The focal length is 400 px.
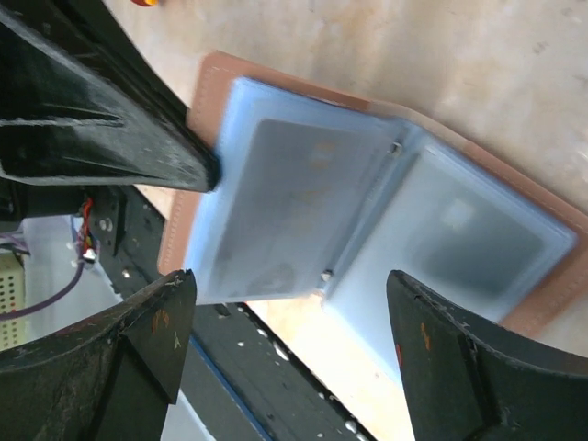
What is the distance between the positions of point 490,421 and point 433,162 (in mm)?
95

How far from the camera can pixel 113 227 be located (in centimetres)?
38.8

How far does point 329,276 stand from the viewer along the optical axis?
0.189 meters

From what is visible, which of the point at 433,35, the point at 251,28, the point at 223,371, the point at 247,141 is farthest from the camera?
the point at 223,371

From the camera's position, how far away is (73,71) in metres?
0.128

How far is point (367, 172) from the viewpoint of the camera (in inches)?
6.20

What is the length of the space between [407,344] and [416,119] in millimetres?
90

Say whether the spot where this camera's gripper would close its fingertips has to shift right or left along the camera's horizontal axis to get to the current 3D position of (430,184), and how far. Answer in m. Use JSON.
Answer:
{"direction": "right", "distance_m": 0.053}

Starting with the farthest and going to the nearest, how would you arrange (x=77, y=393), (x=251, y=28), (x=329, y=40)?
(x=251, y=28), (x=329, y=40), (x=77, y=393)

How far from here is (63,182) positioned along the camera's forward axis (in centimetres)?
15.0

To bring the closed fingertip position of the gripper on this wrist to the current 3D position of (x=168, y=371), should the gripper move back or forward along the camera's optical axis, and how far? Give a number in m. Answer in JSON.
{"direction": "back", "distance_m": 0.028}

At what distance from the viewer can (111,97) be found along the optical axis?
129 millimetres

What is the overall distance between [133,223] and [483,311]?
1.040 feet

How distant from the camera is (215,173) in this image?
138 mm

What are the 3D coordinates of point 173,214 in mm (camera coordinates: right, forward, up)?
(-48, 159, 2)

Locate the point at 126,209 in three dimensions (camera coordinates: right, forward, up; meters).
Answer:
(-0.159, 0.377, 0.010)

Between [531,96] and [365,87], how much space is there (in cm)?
6.9

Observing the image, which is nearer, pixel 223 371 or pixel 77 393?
pixel 77 393

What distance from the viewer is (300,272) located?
180mm

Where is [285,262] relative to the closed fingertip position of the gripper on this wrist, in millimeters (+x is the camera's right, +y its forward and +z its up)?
(-2, 23, 3)

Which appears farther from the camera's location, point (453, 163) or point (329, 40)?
point (329, 40)

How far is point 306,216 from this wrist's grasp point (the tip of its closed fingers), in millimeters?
27

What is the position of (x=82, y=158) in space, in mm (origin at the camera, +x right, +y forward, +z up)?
(-80, 151, 24)

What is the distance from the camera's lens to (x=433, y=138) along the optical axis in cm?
14.9

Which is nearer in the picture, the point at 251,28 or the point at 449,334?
the point at 449,334

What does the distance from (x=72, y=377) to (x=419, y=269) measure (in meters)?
0.124

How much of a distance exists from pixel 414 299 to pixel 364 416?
11.4cm
